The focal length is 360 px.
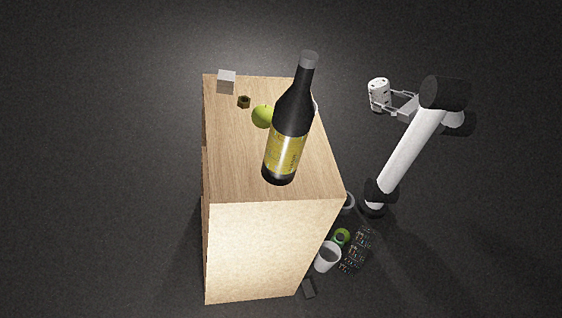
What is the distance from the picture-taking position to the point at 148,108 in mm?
1668

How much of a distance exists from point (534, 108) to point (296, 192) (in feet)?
7.31

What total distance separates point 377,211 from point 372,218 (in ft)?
0.12

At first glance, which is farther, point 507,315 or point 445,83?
point 507,315

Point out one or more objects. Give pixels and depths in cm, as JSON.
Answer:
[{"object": "box", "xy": [357, 251], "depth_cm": 125.3}, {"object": "block", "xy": [225, 82], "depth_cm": 91.7}, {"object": "nut", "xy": [243, 102], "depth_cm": 93.7}, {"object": "bottle", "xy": [290, 124], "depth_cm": 64.2}]

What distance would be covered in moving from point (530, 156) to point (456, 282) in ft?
3.39

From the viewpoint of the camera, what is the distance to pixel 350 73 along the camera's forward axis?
7.130 ft

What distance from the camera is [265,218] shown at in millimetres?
791

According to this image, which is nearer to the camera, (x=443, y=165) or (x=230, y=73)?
(x=230, y=73)

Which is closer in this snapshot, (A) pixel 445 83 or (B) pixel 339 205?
(B) pixel 339 205

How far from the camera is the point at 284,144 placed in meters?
0.68

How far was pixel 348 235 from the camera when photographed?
133.8 centimetres

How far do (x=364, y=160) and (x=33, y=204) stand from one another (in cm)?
134.9

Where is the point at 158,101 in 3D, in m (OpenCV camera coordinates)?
(-0.586, -0.275, 1.713)

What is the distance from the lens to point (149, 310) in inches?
43.06

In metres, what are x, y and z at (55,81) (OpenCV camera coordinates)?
(-1.052, -0.361, 1.678)

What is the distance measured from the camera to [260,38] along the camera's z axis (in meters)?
2.25

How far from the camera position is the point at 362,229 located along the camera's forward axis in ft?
4.33
